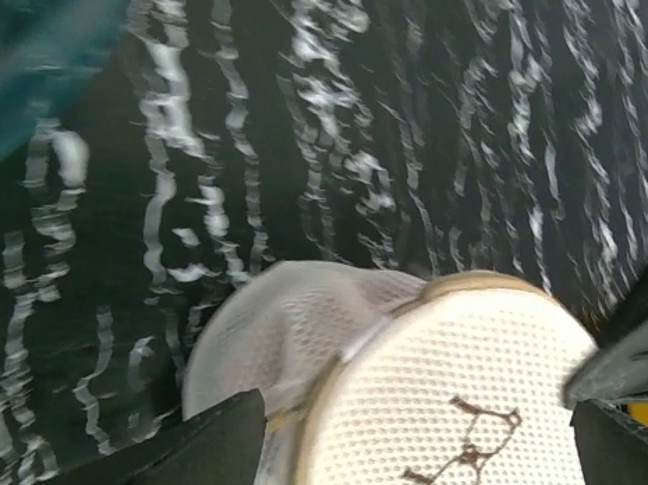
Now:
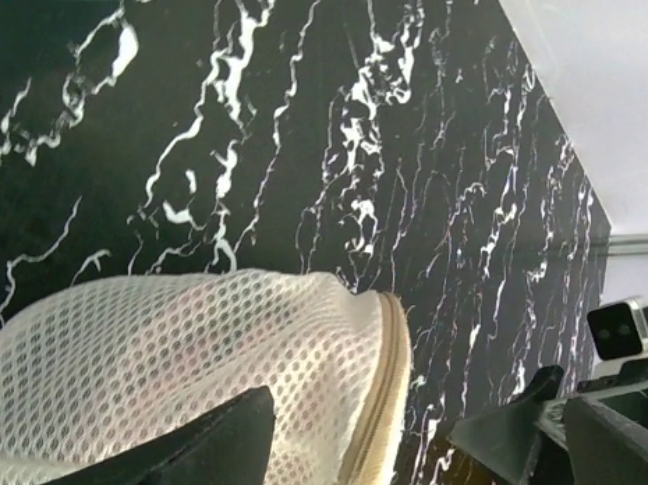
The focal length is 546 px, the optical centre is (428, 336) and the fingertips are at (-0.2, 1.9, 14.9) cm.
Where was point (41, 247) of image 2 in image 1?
[90, 364]
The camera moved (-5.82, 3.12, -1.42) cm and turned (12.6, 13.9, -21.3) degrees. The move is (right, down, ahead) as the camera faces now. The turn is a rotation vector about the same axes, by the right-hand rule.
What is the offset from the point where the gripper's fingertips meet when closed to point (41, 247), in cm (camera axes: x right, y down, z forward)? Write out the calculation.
Match in image 1: (90, 364)
Lens distortion: small
Corrected for the turn = (90, 364) rotated by (-12.6, -13.9, 21.3) degrees = (-141, 320)
Disparity in x = -141 − 41 = -182 px
Pixels from centre = -141 − 428 = -569 px
Depth = (focal length × move right − pixels from centre × move ahead) / disparity = (546 × (-5.82) − (-569) × (-1.42)) / (-182) = (-3177.72 − 807.98) / (-182) = -3985.7 / (-182) = 21.9 cm
Right of the camera ≈ -15.8 cm
Down from the camera ≈ -3.6 cm
From the fingertips = (right, down, depth) − fingertips = (-15.8, -3.6, 21.9) − (-0.2, 1.9, 14.9) = (-15.6, -5.5, 7.0) cm
Between the fingers? no
